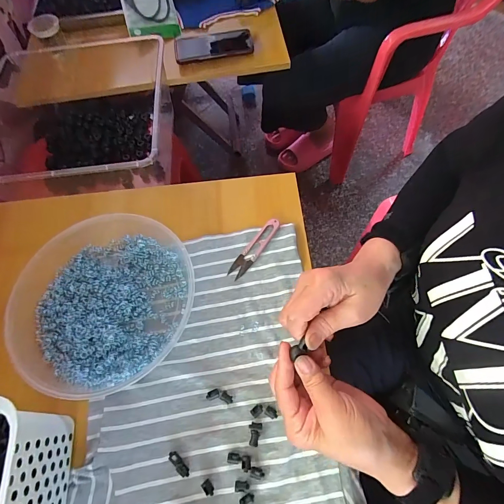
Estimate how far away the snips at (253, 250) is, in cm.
43.1
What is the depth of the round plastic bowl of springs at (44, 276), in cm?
39.5
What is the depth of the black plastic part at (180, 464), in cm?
33.3
